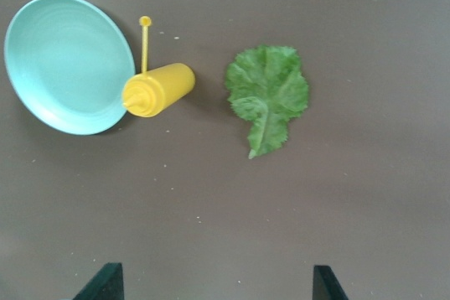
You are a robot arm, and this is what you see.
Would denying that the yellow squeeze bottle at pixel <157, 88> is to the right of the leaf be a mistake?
no
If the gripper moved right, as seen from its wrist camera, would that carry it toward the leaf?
yes
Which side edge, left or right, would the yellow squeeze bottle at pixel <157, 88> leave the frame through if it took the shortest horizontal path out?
left
